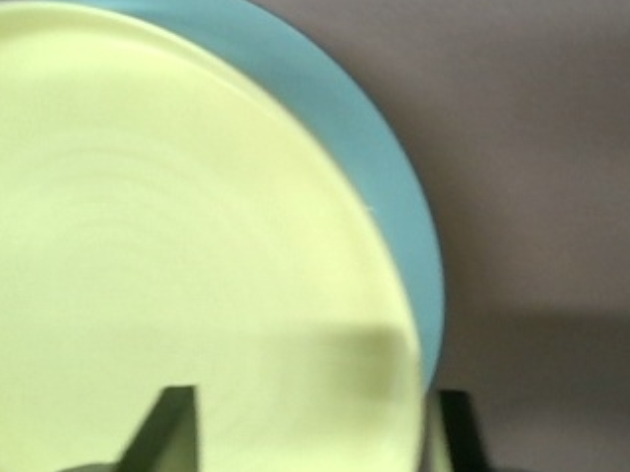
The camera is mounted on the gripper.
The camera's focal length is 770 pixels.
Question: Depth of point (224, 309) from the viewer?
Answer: approx. 21.4 centimeters

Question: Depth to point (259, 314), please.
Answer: approx. 20.9 centimeters

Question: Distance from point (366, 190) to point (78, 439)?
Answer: approx. 12.6 centimeters

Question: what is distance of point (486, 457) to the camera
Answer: approx. 13.1 centimeters

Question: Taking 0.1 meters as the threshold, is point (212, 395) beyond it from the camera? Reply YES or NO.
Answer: YES

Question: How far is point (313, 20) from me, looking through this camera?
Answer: approx. 19.7 centimeters

